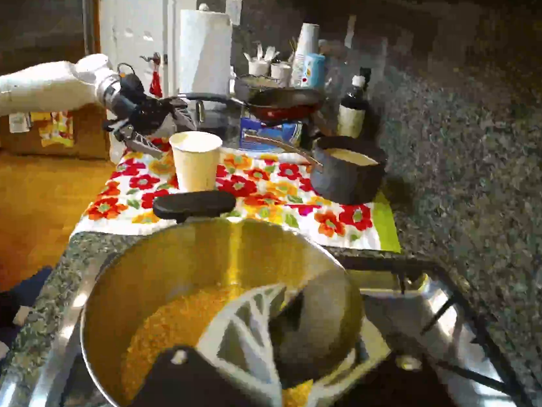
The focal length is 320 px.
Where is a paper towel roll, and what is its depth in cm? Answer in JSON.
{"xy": [203, 32], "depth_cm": 83.6}
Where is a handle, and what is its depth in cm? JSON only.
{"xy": [252, 137], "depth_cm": 60.2}
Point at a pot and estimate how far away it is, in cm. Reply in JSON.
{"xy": [342, 182], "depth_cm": 59.8}
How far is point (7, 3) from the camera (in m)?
1.622
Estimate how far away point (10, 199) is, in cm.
180.7
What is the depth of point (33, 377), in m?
0.264
